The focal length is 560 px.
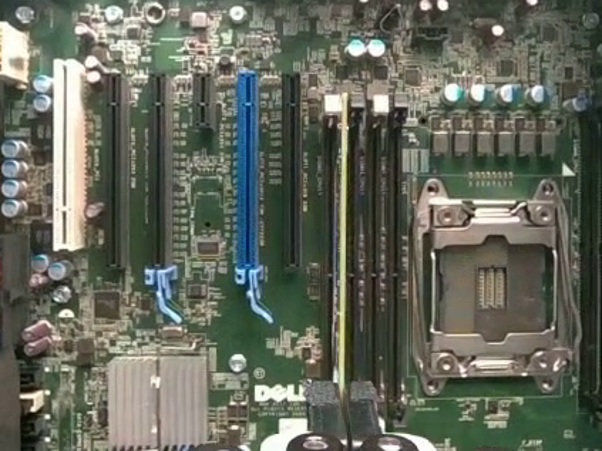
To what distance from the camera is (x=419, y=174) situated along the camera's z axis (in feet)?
0.872

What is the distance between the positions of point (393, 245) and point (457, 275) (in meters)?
0.034

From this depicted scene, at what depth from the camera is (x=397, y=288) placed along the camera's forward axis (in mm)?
267

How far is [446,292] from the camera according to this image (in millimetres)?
267

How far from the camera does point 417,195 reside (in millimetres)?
266

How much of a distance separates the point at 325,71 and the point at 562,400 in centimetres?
19.7

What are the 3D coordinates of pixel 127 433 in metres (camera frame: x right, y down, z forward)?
(-0.080, 0.095, 0.265)

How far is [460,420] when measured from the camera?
274 millimetres

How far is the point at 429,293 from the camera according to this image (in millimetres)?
268

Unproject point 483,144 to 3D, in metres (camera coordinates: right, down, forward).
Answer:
(0.086, -0.038, 0.259)

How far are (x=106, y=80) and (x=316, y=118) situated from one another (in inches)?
3.89

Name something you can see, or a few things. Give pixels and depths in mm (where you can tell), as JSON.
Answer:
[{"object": "white latch clips", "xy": [338, 105], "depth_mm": 247}, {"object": "green motherboard", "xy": [271, 335], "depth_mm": 270}, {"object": "silver square processor socket", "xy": [494, 292], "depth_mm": 268}, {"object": "long thin green circuit-board stick", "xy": [343, 255]}]

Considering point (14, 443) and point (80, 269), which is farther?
point (80, 269)

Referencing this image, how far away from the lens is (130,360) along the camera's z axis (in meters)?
0.266

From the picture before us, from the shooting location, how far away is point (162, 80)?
0.825 ft

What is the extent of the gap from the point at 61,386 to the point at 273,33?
195 millimetres
